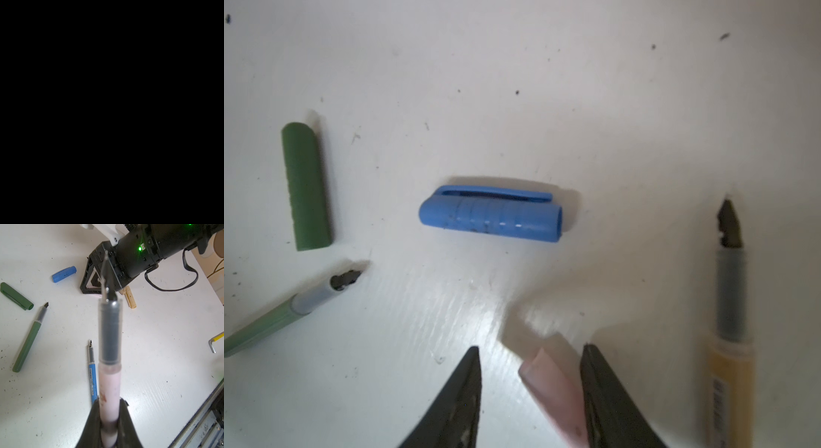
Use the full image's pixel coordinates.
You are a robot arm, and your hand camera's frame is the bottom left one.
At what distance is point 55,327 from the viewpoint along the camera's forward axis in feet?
0.755

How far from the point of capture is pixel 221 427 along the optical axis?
0.319 metres

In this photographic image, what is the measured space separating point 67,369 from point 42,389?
0.045m

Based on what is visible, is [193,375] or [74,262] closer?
[74,262]

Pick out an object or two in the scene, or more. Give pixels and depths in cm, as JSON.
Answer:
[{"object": "short green cap", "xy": [16, 295], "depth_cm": 21.0}, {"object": "slim green pen", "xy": [26, 346], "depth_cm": 19.6}]

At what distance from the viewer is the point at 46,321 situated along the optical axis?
227mm

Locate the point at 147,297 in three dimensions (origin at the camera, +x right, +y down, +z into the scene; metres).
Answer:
(0.101, -0.101, 0.355)

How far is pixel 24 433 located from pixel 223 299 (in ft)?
2.582

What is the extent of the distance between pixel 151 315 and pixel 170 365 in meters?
0.131

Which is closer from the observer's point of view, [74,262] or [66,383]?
[66,383]

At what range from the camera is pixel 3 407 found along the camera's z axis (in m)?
0.171

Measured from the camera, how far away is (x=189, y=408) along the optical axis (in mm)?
302

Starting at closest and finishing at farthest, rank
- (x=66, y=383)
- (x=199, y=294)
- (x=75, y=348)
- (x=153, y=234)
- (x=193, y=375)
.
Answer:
(x=153, y=234)
(x=66, y=383)
(x=75, y=348)
(x=193, y=375)
(x=199, y=294)

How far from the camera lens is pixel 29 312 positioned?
0.723ft

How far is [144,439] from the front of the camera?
0.779ft

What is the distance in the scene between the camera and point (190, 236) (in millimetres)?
149

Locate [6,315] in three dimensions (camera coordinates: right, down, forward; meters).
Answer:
(-0.178, -0.033, 0.205)

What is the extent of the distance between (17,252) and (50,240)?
77 millimetres
